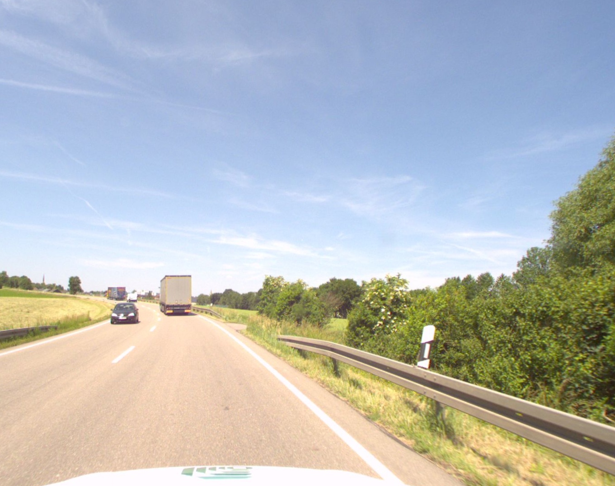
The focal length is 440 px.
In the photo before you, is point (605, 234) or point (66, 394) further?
point (605, 234)

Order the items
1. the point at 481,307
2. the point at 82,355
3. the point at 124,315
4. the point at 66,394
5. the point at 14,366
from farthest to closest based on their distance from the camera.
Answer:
the point at 124,315
the point at 481,307
the point at 82,355
the point at 14,366
the point at 66,394

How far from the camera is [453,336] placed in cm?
1429

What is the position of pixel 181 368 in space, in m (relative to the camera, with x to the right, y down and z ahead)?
(-2.88, 2.81, 9.42)

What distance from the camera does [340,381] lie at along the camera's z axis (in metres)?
7.71

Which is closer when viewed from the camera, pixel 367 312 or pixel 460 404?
pixel 460 404

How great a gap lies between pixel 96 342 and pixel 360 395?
12702 millimetres

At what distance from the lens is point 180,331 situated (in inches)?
819

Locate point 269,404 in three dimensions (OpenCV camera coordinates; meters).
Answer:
(-0.58, 2.36, 6.32)

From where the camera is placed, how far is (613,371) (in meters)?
8.91

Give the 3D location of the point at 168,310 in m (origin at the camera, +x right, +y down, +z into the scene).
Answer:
(-13.42, 6.21, 39.89)

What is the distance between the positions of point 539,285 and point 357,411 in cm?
675

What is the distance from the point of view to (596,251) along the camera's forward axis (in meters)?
30.4

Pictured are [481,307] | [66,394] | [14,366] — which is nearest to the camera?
[66,394]

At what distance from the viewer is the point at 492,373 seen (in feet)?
37.3

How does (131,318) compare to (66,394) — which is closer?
(66,394)

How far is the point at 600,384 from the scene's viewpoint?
920 cm

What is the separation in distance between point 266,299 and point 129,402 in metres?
29.2

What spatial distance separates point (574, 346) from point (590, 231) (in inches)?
997

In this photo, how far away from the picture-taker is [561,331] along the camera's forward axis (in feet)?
32.3

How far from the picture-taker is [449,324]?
1418cm

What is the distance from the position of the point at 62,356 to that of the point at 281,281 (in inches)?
1017

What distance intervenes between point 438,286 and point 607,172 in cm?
2224
